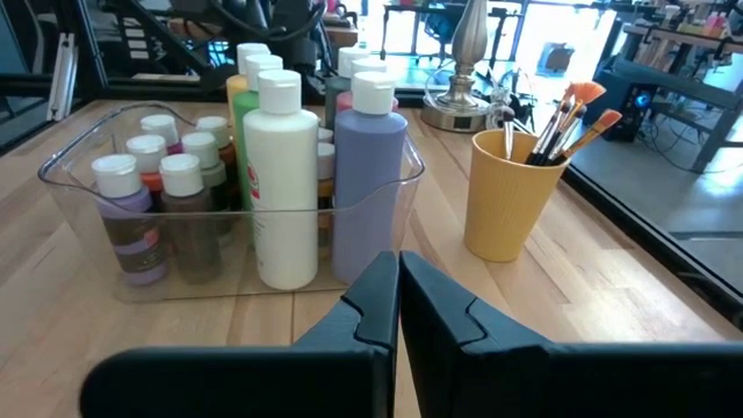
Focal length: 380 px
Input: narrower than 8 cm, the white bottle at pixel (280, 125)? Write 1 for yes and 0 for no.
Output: 1
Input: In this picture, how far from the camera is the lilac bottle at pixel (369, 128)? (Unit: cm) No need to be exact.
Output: I'd estimate 24 cm.
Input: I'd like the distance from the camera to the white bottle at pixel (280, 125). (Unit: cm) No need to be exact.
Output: 23 cm, roughly.
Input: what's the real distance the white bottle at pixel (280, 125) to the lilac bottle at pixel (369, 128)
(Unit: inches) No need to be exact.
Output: The distance is about 2 in.
